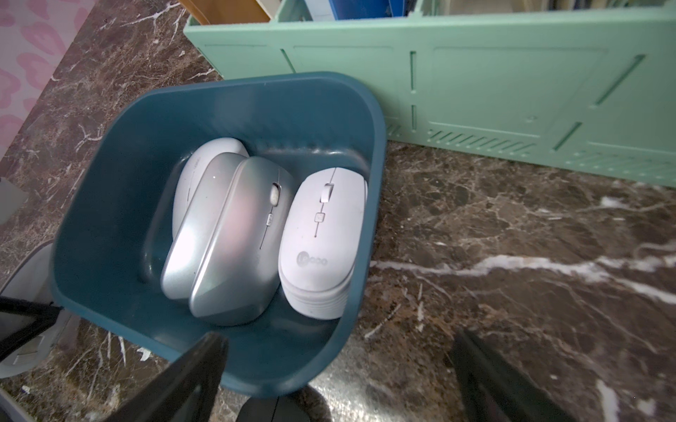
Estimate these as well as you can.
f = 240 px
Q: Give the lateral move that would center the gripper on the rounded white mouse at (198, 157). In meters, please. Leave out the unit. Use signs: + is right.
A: -0.124
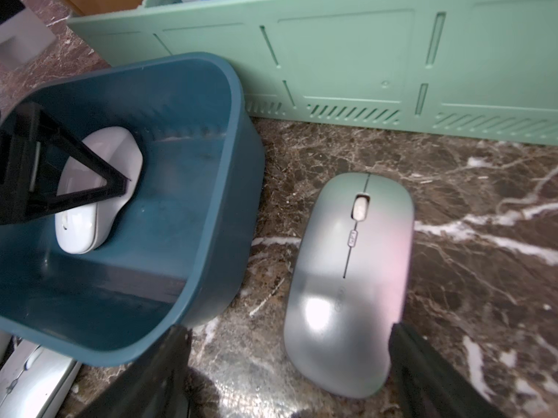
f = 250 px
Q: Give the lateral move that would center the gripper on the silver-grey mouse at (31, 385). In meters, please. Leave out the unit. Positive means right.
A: -0.176
